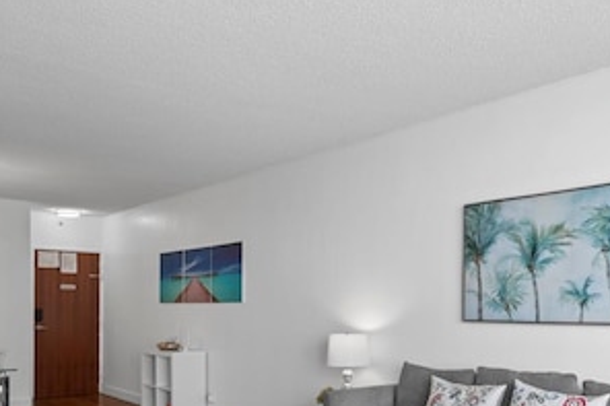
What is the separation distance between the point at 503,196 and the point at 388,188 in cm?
98

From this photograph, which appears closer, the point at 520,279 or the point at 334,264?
the point at 520,279

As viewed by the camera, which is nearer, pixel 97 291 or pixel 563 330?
pixel 563 330

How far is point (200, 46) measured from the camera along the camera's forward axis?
3320mm

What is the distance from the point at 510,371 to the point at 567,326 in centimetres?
40

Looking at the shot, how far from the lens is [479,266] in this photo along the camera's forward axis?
4083 millimetres

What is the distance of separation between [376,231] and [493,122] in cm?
117

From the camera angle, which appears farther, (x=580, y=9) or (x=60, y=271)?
(x=60, y=271)

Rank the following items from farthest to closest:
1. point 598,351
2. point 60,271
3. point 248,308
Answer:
point 60,271 → point 248,308 → point 598,351

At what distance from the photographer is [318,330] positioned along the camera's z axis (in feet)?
17.3

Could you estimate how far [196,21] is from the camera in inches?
120

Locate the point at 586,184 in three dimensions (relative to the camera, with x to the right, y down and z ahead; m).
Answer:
(1.52, -0.09, 3.64)

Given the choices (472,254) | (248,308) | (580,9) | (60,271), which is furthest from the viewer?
(60,271)

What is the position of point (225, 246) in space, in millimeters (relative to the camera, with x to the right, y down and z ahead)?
(-765, 433, 6481)

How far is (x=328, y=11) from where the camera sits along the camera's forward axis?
2957mm

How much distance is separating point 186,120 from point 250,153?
101cm

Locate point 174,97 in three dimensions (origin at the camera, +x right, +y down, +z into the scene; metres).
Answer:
(-0.78, -0.61, 4.08)

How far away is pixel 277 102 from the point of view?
4.17 m

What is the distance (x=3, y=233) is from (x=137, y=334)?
6.23ft

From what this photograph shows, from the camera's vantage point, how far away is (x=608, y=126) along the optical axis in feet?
11.7

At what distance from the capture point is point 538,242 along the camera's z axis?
3798mm

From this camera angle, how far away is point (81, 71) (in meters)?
3.62

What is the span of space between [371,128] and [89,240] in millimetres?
5499
